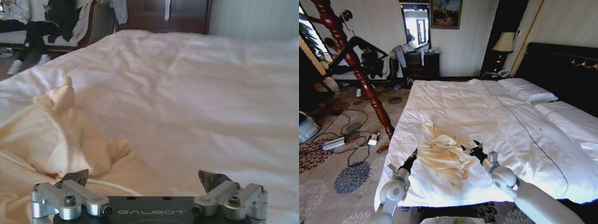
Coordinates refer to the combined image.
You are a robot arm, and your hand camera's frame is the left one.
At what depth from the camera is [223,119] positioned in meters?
0.544

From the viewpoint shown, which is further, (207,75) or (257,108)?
(207,75)

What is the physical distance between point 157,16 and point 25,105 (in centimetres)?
269.1

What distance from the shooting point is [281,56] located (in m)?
1.085

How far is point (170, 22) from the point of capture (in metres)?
2.972

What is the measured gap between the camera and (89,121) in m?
0.505

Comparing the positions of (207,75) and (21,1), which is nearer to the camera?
(207,75)

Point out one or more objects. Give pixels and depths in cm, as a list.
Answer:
- cloth (27, 148): 33.5 cm

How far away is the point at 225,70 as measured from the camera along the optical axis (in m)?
0.882

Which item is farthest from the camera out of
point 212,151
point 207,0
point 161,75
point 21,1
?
point 21,1

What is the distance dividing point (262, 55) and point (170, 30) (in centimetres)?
202.6

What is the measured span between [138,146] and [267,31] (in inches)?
130.56

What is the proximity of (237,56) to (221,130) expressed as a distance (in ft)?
2.309

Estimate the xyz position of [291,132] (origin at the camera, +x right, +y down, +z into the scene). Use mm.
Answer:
(268, 39, 482)

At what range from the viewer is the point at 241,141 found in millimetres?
461

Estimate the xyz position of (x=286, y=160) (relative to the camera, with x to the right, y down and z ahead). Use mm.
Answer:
(218, 79, 403)

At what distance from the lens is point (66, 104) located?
52.9 centimetres

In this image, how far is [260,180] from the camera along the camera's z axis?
36.3cm
